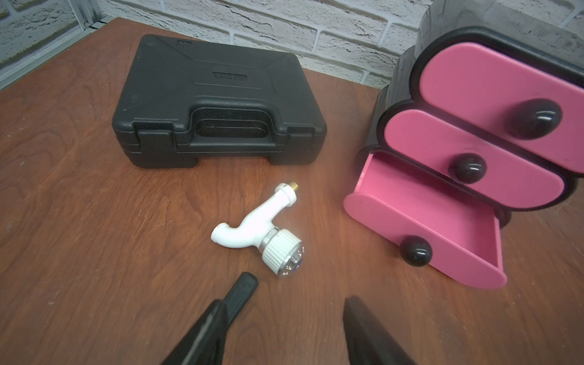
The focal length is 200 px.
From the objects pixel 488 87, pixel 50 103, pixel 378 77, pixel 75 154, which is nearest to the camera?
pixel 488 87

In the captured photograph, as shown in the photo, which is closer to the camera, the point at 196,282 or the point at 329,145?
the point at 196,282

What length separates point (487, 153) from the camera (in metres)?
0.201

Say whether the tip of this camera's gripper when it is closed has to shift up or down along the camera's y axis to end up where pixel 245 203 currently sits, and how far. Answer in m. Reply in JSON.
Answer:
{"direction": "up", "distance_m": 0.031}

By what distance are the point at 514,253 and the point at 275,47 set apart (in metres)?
0.554

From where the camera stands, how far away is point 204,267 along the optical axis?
0.641 ft

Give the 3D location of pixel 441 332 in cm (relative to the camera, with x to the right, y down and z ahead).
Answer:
(15.9, 14.1, 21.1)

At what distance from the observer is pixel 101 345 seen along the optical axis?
15.2 centimetres

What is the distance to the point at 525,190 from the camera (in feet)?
0.676

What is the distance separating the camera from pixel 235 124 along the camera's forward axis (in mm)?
260

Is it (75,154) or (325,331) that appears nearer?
(325,331)

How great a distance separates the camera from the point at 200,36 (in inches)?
18.51

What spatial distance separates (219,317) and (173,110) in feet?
0.676

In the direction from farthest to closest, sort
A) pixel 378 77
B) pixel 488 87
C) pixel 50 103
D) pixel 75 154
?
pixel 378 77, pixel 50 103, pixel 75 154, pixel 488 87

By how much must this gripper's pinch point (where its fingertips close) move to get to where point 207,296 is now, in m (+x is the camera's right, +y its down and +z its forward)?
(-0.072, 0.041, 0.087)

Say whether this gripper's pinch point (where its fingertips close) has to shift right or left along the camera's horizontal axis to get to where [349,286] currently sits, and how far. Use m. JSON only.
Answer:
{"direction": "right", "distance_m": 0.064}

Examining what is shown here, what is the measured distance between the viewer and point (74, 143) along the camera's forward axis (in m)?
0.241

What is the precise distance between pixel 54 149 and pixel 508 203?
1.672 feet

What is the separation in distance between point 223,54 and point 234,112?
0.109 meters

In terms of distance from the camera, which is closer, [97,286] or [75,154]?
[97,286]

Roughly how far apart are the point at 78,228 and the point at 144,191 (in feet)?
0.198

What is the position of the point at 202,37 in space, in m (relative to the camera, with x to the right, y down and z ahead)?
(-0.197, -0.323, 0.472)

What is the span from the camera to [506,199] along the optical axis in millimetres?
220

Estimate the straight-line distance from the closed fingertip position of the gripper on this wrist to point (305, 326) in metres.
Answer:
0.115

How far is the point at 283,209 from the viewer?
0.808ft

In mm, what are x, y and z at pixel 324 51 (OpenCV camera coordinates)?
(83, -289, 465)
